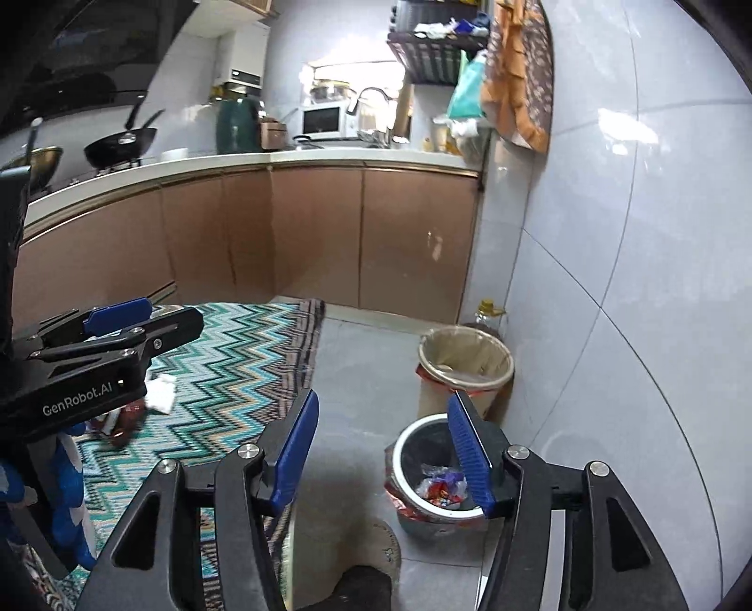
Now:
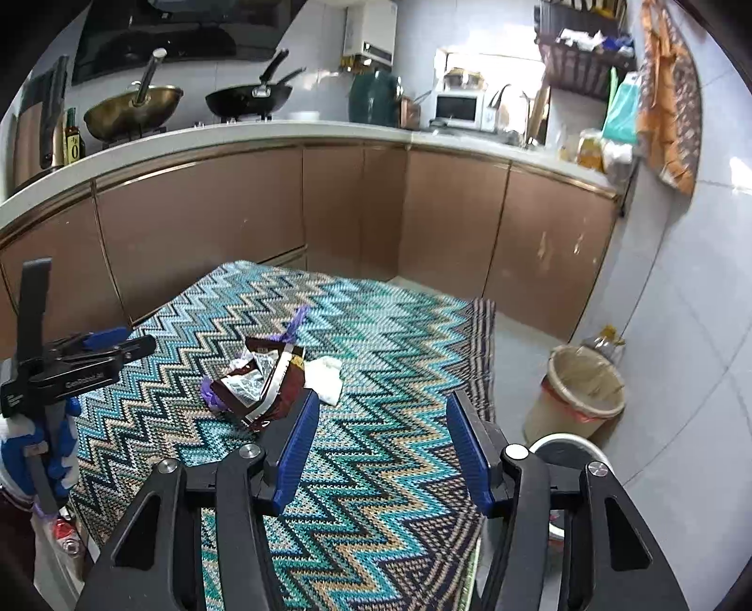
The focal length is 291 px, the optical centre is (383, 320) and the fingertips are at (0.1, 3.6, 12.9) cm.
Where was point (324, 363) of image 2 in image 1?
[162, 380]
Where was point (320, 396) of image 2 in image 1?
[157, 408]
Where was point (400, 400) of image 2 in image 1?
[220, 401]
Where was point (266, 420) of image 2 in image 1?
[118, 433]
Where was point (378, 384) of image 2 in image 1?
[204, 391]
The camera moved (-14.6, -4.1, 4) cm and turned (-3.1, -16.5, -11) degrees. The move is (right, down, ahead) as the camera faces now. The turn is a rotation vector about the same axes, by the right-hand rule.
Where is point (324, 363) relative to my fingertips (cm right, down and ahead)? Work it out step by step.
In image 1: (162, 380)
Lens distortion: too large to triangulate
Estimated depth ≈ 36.2 cm
Right of the camera ≈ -7.5 cm
Down from the camera ≈ 5.5 cm
Offset = (right, down, depth) - fingertips = (-7.5, 5.5, 36.2) - (0.1, 3.6, 12.9) = (-7.6, 1.9, 23.3) cm
Is that point where the fingertips would close? no
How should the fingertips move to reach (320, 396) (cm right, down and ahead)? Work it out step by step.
In image 1: (157, 408)
Lens distortion: too large to triangulate
Estimated depth ≈ 32.2 cm
Right of the camera ≈ -7.2 cm
Down from the camera ≈ 8.8 cm
Offset = (right, down, depth) - fingertips = (-7.2, 8.8, 32.2) - (0.1, 3.6, 12.9) = (-7.3, 5.2, 19.3) cm
Is that point where the fingertips would close? no
